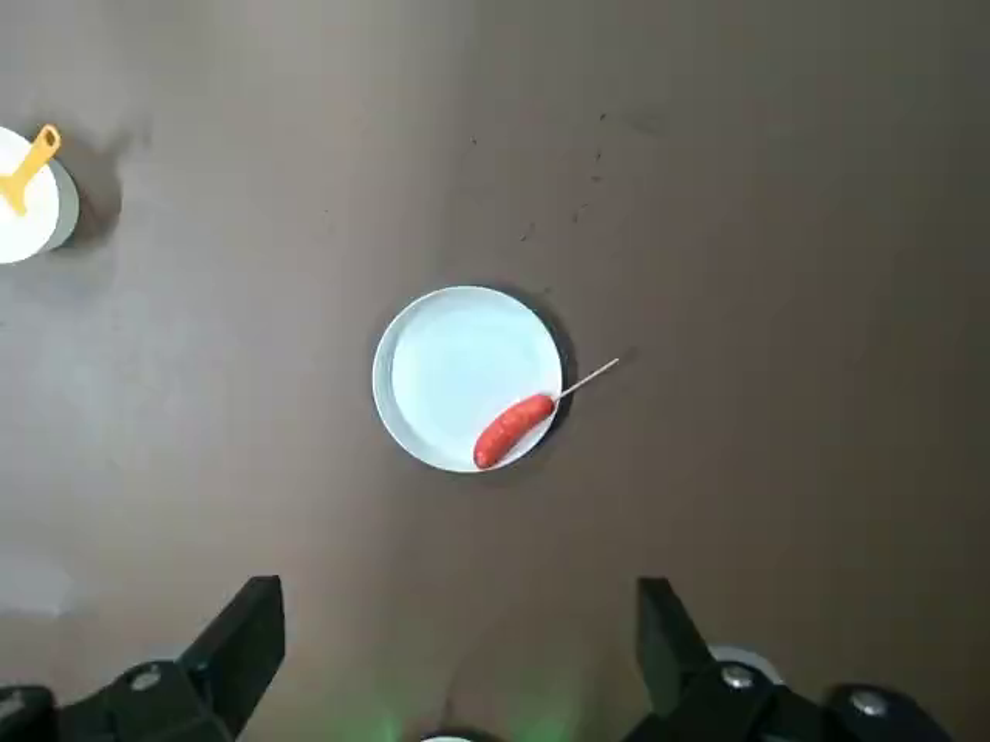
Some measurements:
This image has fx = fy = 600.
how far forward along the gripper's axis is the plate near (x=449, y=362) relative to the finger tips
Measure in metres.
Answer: 0.436
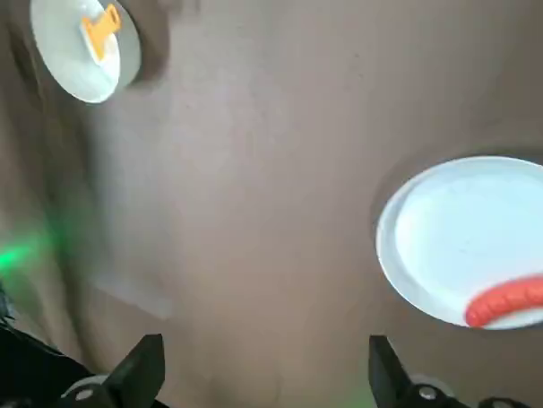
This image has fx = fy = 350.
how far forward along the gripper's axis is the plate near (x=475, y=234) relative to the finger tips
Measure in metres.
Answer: 0.174
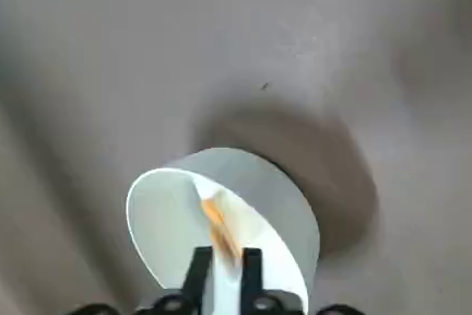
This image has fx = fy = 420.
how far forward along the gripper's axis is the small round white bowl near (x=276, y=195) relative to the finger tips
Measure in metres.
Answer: 0.057
